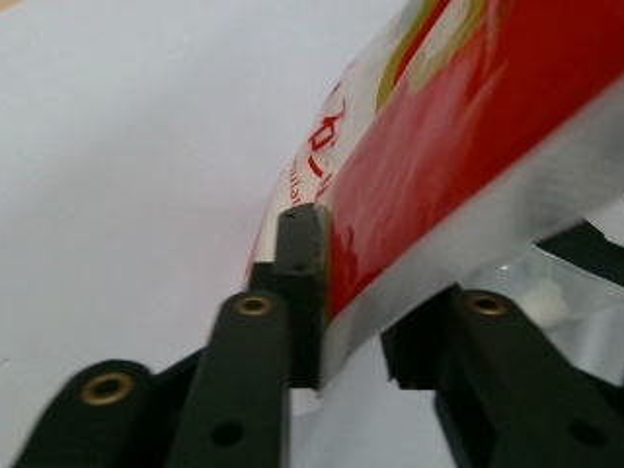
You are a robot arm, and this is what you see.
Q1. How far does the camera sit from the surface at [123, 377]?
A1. I'd estimate 6.2 centimeters.

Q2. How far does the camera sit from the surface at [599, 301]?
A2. I'd estimate 19.5 centimeters.

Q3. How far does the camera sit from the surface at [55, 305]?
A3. I'd estimate 18.5 centimeters.

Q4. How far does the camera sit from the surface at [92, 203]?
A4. I'd estimate 21.0 centimeters.

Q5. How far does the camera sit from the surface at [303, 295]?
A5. I'd estimate 8.4 centimeters.

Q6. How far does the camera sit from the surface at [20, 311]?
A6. I'd estimate 18.0 centimeters.

